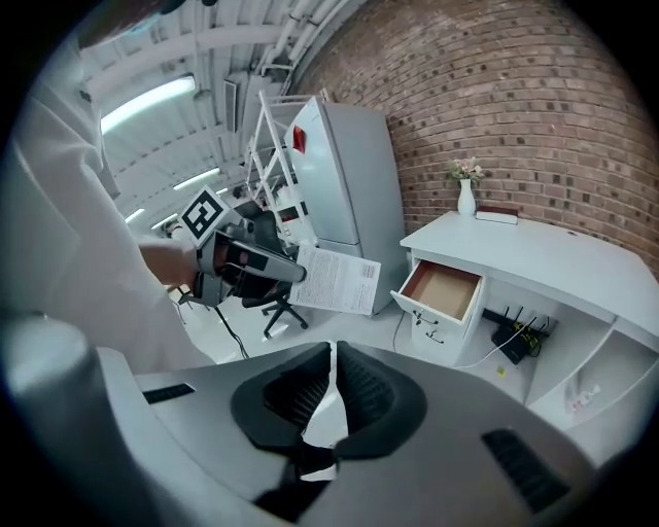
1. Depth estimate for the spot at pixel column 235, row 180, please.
423.9 centimetres.
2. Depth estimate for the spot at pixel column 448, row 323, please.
47.6 centimetres.
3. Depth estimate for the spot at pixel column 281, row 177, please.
196.4 centimetres.
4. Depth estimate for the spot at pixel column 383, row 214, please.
108.1 centimetres.
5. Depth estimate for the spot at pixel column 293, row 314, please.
148.8 centimetres.
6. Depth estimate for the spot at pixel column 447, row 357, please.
73.2 centimetres.
